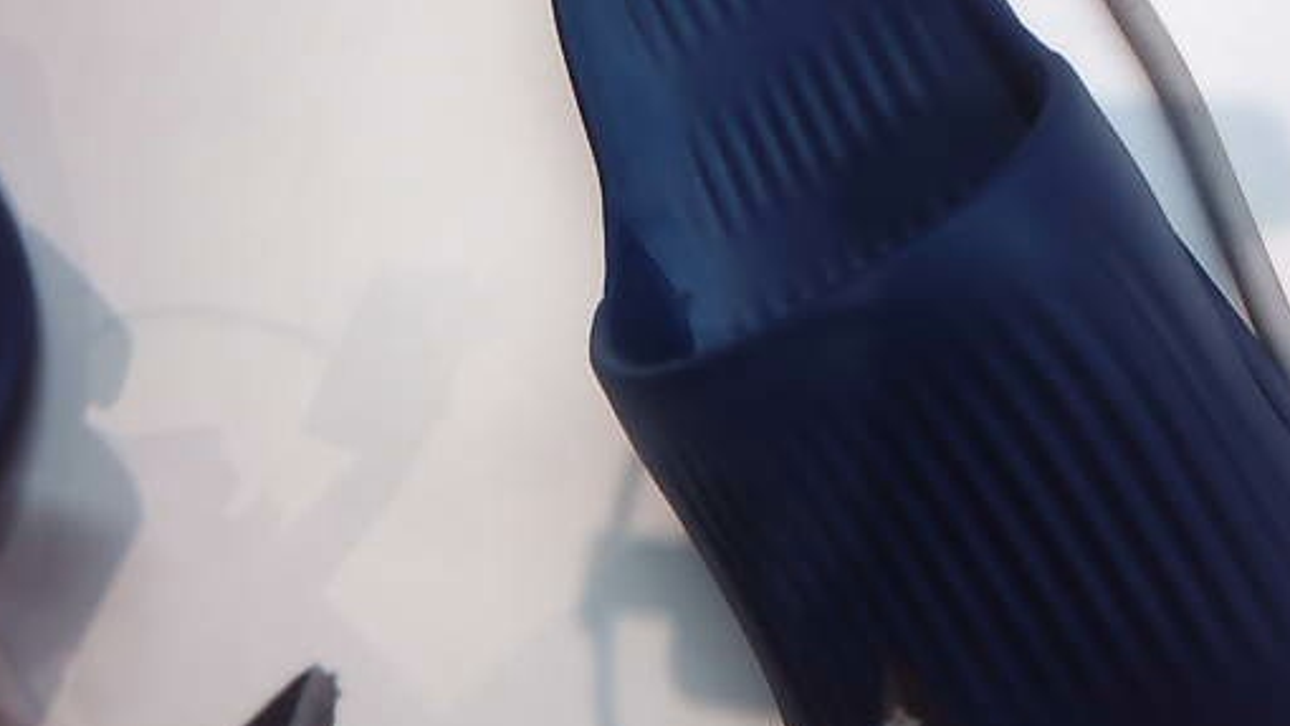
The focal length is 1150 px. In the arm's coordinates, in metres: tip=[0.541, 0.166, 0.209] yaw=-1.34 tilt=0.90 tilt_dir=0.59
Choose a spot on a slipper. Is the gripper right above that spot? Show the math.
Slipper: at (1018, 509)
Going straight down, the gripper lands at: (918, 629)
Error right in the image ≈ 0.017 m
Error up in the image ≈ 0.017 m
Image right, in the arm's axes = (cos(yaw), sin(yaw)) = (cos(-1.34), sin(-1.34)) = (0.229, -0.973)
Image up, in the arm's axes = (-sin(yaw), cos(yaw)) = (0.973, 0.229)
Move = error right × image right + error up × image up = 0.017 × (0.229, -0.973) + 0.017 × (0.973, 0.229) = (0.020, -0.013) m
New position = tip + move = (0.541, 0.166) + (0.020, -0.013) = (0.561, 0.153) m
Distance to move = √(0.020² + (-0.013)²) = 0.024 m
Lined up (within 0.02 m)? 0.024 ≥ 0.02, so no
